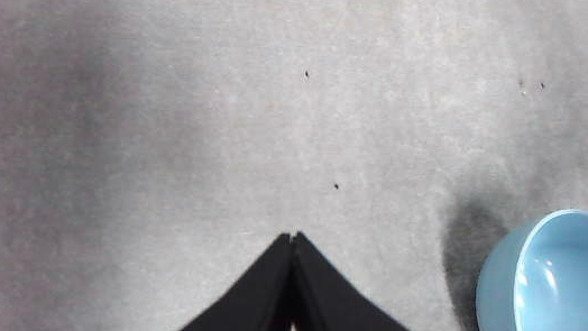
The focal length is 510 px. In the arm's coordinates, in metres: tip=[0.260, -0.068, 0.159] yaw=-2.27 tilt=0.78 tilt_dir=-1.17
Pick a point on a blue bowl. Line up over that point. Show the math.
Blue bowl: pixel (563, 293)
Spot straight below the gripper: (169, 295)
Gap right in the picture ≈ 0.266 m
Gap up in the picture ≈ 0.004 m
Picture right, in the arm's axes = (cos(yaw), sin(yaw)) = (cos(-2.27), sin(-2.27)) = (-0.644, -0.765)
Picture up, in the arm's axes = (-sin(yaw), cos(yaw)) = (0.765, -0.644)
Move = gap right * picture right + gap up * picture up = 0.266 * (-0.644, -0.765) + 0.004 * (0.765, -0.644) = (-0.168, -0.206) m
New position = tip + move = (0.260, -0.068) + (-0.168, -0.206) = (0.092, -0.274) m
Length of the move = sqrt((-0.168)^2 + (-0.206)^2) = 0.266 m
Lined up before moving (within 0.02 m)? 0.266 >= 0.02, so no
